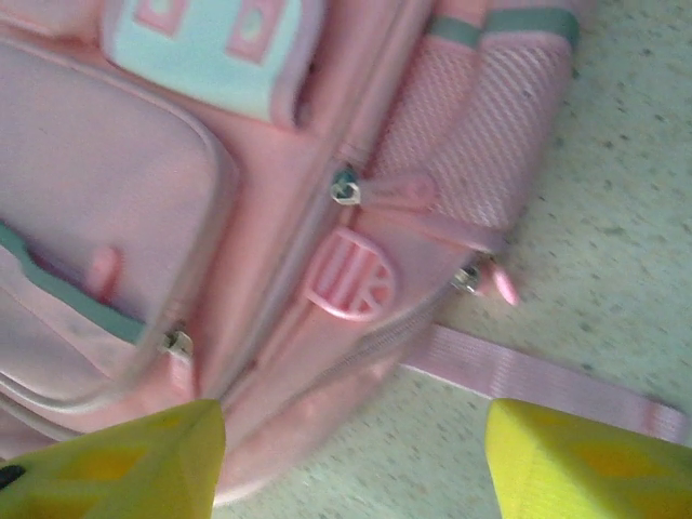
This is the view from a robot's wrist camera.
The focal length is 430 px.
(1) what depth is the strap @ (541, 378) at
Use cm. No need to be exact. Just the number.
Solution: 19
(2) How far must the arm move sideways so the gripper is aligned with the strap @ (541, 378)? Use cm. No need to be exact.
Solution: right: 9
